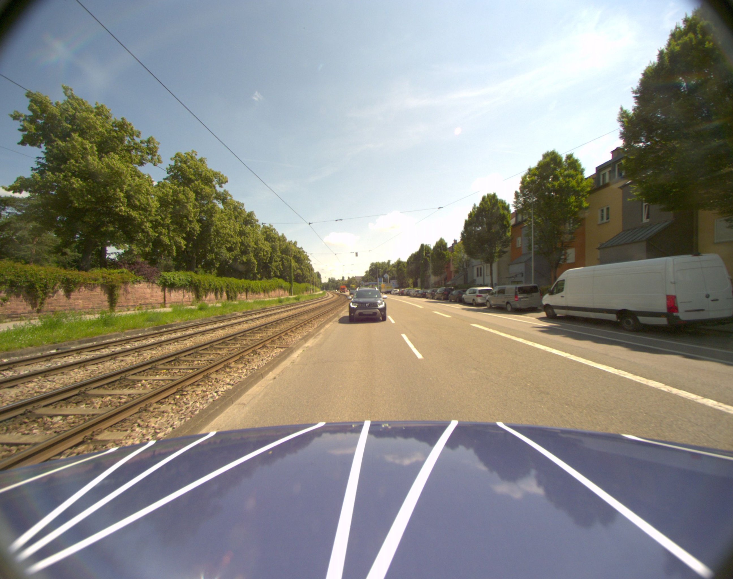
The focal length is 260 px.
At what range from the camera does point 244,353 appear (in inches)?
280

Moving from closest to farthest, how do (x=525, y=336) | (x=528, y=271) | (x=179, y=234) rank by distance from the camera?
(x=525, y=336) < (x=179, y=234) < (x=528, y=271)

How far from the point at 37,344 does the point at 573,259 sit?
104 feet

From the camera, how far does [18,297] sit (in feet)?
37.3

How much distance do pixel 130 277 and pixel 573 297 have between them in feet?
84.8

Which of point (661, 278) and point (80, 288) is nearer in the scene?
point (661, 278)

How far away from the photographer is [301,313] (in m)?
18.8

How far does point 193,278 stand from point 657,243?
32766 mm

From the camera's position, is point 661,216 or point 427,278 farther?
point 427,278

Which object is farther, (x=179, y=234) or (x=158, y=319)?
(x=179, y=234)

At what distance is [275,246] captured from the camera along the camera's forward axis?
53.2m

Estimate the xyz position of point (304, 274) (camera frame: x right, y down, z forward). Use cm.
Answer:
(-1935, -525, 7794)

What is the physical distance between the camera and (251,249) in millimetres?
40366

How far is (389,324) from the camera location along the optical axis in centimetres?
1201

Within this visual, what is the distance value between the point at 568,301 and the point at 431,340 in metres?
8.98

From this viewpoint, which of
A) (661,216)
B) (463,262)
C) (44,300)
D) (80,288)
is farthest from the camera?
(463,262)

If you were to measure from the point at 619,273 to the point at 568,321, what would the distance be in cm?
430

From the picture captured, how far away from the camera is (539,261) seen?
83.7ft

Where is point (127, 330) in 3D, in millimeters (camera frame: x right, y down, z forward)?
(-8700, 1361, 9299)

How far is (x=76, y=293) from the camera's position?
537 inches

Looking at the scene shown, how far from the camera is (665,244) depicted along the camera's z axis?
1430 centimetres

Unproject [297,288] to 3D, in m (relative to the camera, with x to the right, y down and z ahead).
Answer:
(-17.28, -0.98, 62.65)

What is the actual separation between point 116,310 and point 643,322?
85.5 feet
